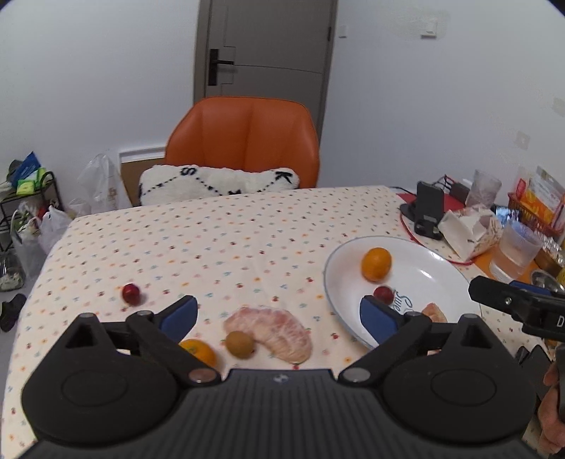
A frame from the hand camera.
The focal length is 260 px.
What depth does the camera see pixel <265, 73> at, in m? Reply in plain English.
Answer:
The depth of pixel <265, 73> is 1.429 meters.
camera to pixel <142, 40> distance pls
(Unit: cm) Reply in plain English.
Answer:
From where the picture was taken, pixel <142, 40> is about 104.6 centimeters away.
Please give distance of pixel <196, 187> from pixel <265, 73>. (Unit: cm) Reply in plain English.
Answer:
The estimated distance from pixel <265, 73> to pixel <196, 187> is 115.7 centimeters.
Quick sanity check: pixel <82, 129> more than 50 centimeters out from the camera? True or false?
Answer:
true
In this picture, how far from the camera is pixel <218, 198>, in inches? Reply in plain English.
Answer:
Pixel <218, 198> lies at roughly 19.2 inches from the camera.
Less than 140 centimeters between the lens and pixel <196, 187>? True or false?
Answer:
true
